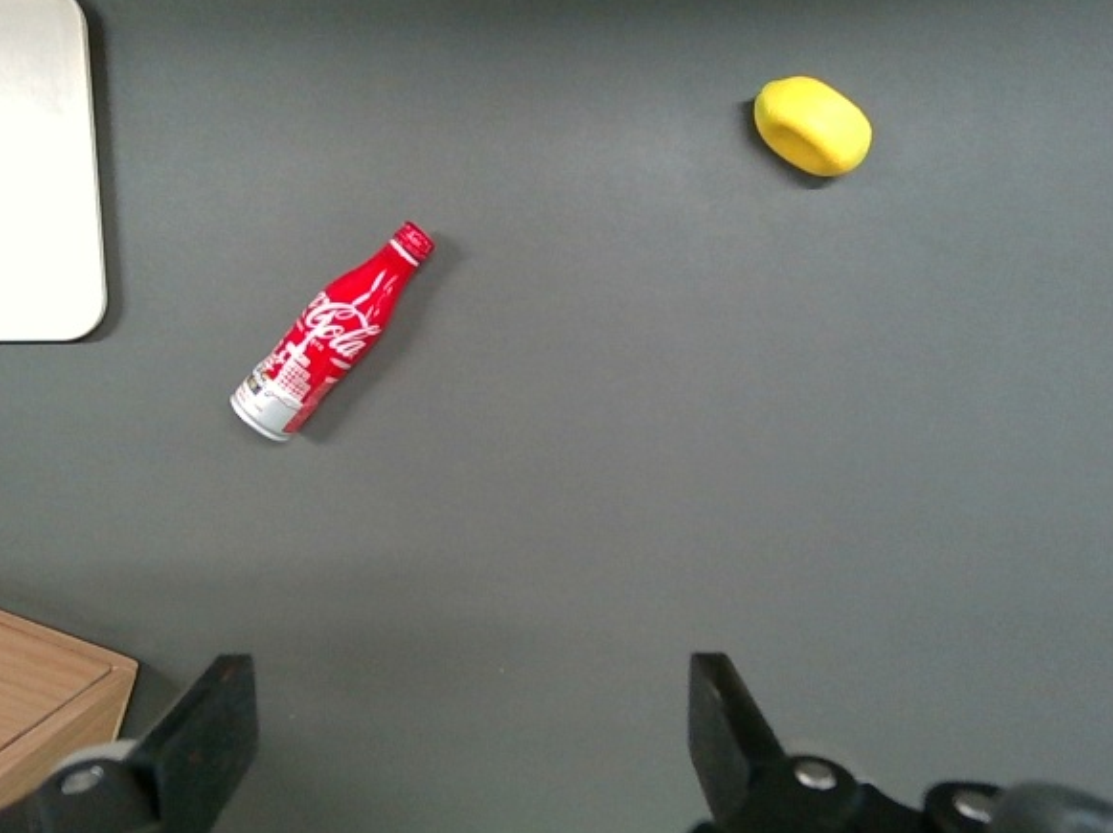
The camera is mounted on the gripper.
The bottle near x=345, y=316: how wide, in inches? 2.1 inches
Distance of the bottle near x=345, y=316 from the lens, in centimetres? 52.2 centimetres
